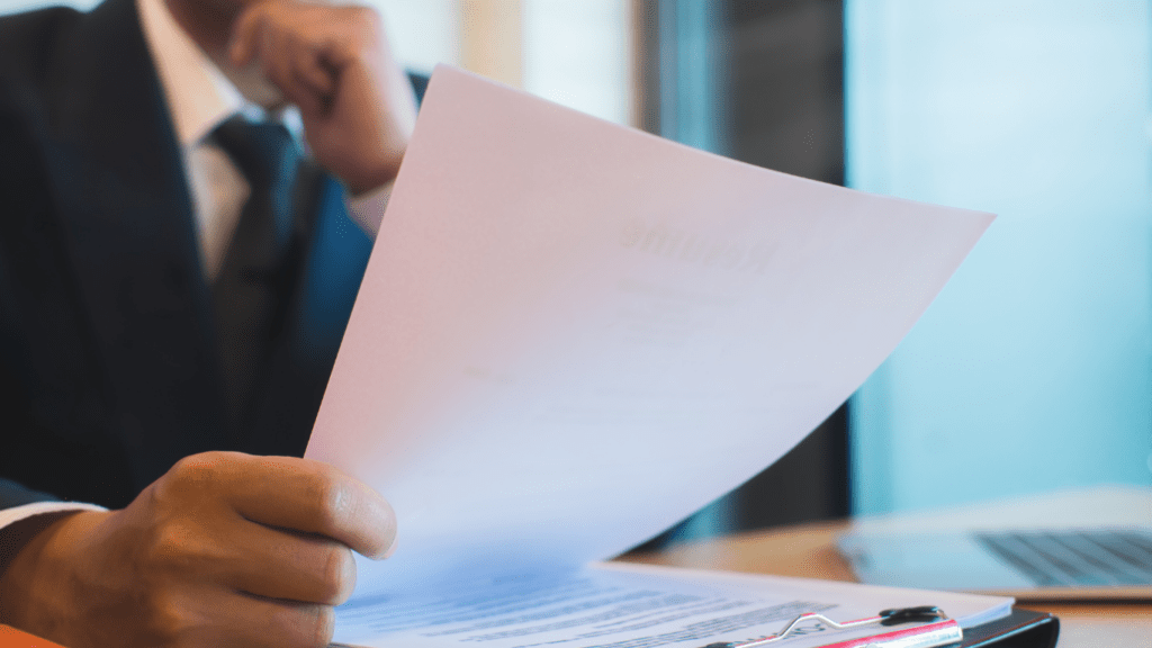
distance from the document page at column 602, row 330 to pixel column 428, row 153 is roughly 2.9 inches
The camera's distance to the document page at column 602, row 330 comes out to 11.2 inches.
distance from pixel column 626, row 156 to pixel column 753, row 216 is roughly 1.9 inches
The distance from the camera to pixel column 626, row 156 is 10.4 inches.
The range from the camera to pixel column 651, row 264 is 11.1 inches.
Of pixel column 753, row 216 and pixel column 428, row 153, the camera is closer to pixel column 428, row 153.
